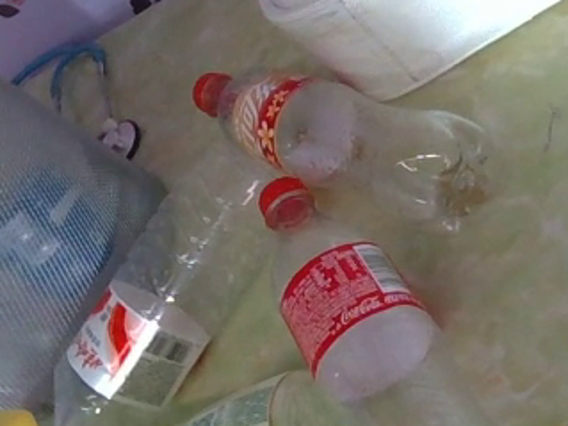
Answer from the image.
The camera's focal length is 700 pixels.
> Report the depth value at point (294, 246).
I'd say 0.361 m.
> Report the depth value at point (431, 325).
I'd say 0.318 m.
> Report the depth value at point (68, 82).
I'd say 0.744 m.
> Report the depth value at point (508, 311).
I'd say 0.326 m.
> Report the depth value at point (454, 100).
I'd say 0.399 m.
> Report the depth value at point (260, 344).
I'd say 0.423 m.
